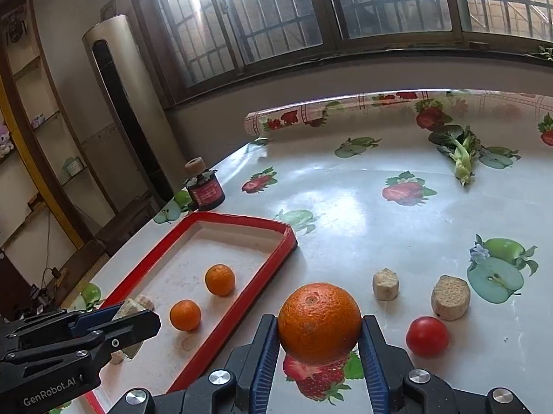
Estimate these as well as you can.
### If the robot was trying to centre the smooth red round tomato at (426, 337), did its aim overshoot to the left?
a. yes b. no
a

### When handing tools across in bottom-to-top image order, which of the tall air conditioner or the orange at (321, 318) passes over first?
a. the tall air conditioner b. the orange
b

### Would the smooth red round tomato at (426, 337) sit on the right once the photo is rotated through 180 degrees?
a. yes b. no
b

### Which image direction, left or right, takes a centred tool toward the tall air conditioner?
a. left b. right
a

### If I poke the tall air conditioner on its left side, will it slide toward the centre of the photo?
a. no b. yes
b

